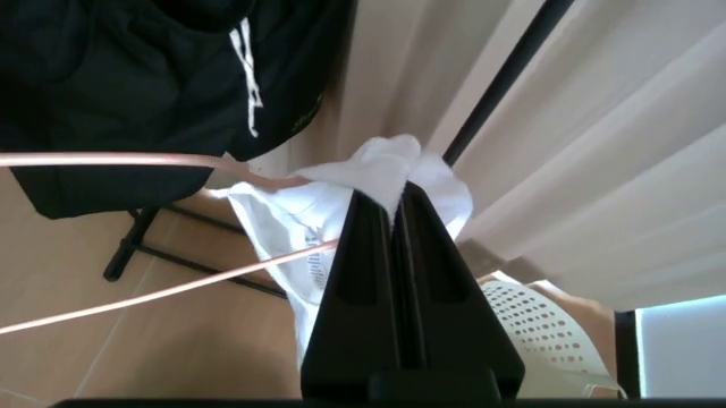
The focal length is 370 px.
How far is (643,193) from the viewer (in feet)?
2.655

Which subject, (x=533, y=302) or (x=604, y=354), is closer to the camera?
(x=533, y=302)

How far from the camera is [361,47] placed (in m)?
0.672

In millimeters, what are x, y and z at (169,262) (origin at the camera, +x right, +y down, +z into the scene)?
(-648, 196, 1243)

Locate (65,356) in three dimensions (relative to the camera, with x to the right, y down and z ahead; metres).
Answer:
(-0.856, 0.441, 1.054)

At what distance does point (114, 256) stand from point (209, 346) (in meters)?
0.434

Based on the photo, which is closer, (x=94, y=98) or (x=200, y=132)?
(x=94, y=98)

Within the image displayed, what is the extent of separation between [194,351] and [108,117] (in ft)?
3.023

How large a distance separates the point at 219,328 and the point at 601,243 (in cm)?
118.8

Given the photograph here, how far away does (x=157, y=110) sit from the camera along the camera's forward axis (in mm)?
474

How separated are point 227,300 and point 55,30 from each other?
1016mm

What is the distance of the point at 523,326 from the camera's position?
125.5cm

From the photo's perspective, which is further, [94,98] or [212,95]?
[212,95]

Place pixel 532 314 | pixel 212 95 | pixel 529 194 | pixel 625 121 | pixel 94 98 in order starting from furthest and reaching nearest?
1. pixel 532 314
2. pixel 529 194
3. pixel 625 121
4. pixel 212 95
5. pixel 94 98

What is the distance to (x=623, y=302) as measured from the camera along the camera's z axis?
133.6cm

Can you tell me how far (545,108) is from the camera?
0.717 metres

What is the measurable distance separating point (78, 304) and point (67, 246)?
0.691 ft

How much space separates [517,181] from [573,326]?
52.8cm

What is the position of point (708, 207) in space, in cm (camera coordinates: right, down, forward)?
(75.6, 0.7, 79.0)

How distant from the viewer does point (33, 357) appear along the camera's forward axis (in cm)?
103.7

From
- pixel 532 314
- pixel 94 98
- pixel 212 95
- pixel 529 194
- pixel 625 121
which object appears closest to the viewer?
pixel 94 98

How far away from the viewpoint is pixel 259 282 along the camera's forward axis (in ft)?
4.173

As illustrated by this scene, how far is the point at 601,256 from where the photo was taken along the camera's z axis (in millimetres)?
1100
